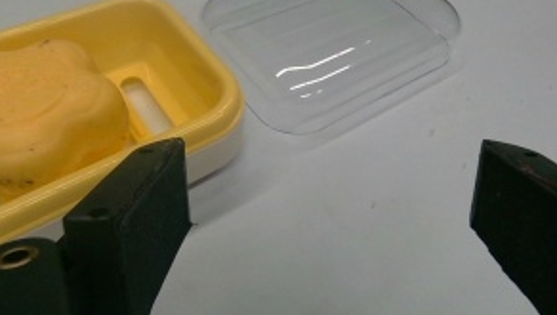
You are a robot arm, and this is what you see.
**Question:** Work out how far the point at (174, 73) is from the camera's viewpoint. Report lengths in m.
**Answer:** About 0.191 metres.

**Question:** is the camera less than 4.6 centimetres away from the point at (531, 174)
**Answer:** no

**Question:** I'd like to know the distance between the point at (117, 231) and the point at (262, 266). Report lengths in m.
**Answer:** Roughly 0.096 metres.

